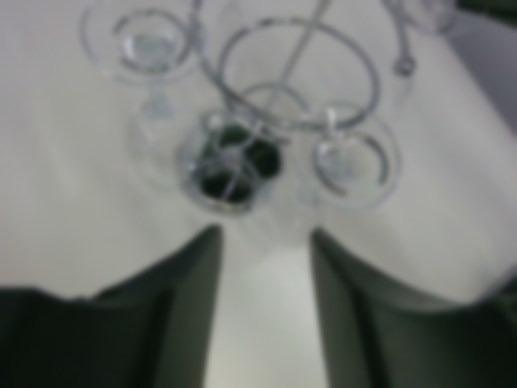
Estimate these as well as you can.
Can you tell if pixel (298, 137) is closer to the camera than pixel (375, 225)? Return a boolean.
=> true
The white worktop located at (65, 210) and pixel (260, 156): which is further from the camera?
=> pixel (260, 156)
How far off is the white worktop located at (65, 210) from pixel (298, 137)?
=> 0.310 meters
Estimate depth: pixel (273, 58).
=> 0.497 meters
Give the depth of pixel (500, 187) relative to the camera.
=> 0.537 meters
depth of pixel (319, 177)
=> 0.186 meters
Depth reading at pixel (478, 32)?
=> 0.615 meters
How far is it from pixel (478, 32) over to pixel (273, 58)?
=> 0.437 meters
